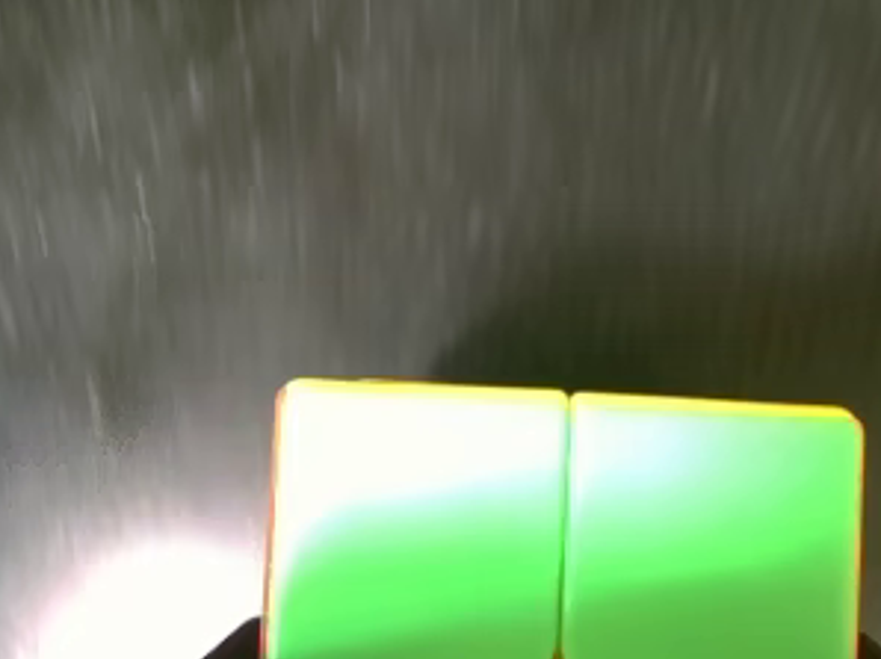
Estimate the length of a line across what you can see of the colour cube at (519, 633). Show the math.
Actual size ≈ 5.2 cm
Edge pixels: (263, 624), (854, 645)
Size in the image = sqrt((854 - 263)^2 + (645 - 624)^2) = 591 px
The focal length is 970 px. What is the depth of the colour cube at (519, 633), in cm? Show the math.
Depth = focal length * actual size / size in the image = 970 * 5.2 / 591 = 8.5 cm
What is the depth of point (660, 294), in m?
0.141
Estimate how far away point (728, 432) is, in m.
0.087
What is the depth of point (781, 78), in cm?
14.3
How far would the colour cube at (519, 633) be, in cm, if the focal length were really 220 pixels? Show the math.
Depth = focal length * actual size / size in the image = 220 * 5.2 / 591 = 1.9 cm
